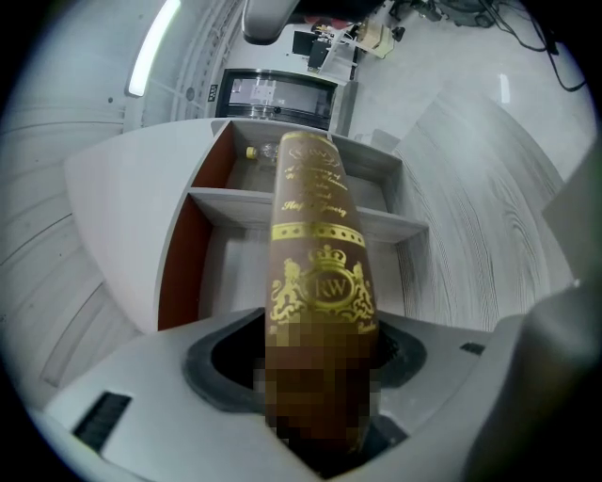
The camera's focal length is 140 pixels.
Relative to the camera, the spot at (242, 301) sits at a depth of 27.4 cm.
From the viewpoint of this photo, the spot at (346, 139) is 35.8 cm away.
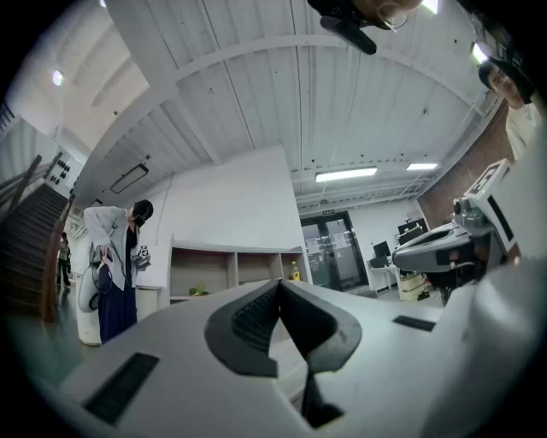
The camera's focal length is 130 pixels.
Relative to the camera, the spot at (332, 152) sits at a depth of 199.5 cm.
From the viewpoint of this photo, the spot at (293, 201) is 133.3 cm away.
